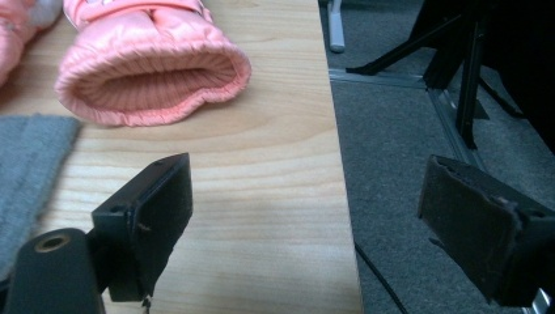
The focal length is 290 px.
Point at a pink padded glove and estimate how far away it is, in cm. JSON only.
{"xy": [153, 62], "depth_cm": 14.2}
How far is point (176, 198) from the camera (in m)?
0.083
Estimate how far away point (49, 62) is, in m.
0.203
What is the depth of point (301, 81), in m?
0.208
